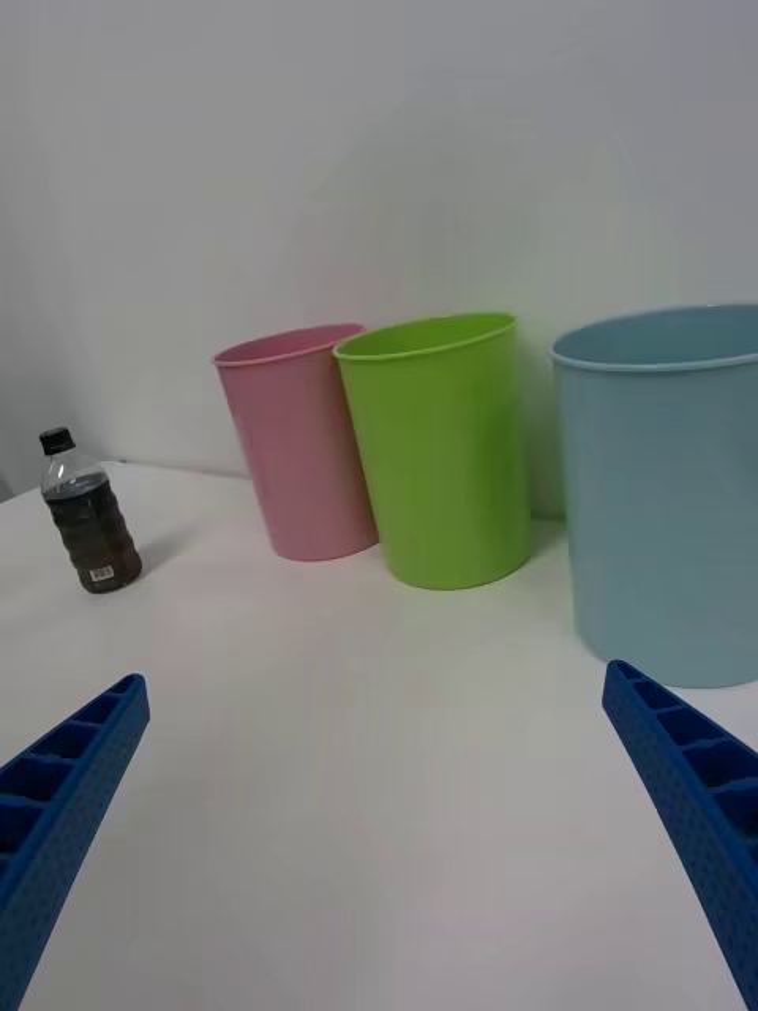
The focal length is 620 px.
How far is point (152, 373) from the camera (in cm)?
91.9
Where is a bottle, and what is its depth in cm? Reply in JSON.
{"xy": [89, 515], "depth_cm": 62.7}
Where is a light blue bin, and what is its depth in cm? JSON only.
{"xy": [671, 492], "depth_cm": 33.5}
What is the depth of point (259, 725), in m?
0.446
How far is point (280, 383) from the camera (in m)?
0.547
